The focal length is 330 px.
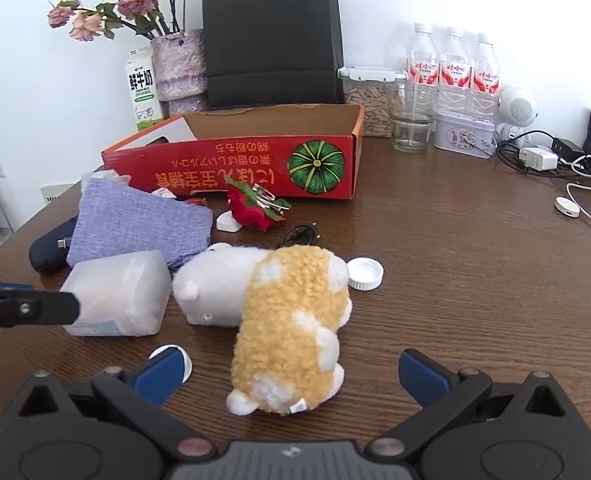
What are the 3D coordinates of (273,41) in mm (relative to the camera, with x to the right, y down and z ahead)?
(-39, -361, 516)

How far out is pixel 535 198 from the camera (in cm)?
37.0

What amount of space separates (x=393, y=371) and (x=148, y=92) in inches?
29.13

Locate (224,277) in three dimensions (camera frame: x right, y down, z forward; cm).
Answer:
(-4.4, 2.3, 20.0)

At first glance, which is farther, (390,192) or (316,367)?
(390,192)

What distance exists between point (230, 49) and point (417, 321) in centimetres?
56.9

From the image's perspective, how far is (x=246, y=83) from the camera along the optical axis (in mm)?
573

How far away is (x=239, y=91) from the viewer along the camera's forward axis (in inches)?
23.06

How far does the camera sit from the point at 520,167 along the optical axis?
0.459 meters

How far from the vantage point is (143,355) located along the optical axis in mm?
207

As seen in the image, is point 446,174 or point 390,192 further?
point 446,174

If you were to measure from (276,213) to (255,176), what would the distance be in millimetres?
65

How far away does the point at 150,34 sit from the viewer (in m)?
0.553

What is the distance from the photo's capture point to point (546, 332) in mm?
192

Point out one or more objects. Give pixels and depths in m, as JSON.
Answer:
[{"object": "brown wooden table", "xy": [447, 263], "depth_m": 0.268}, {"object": "red box", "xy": [247, 166], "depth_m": 0.350}]

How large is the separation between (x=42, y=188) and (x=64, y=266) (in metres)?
1.149

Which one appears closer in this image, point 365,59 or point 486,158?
point 486,158

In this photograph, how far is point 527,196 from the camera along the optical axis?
14.74 inches
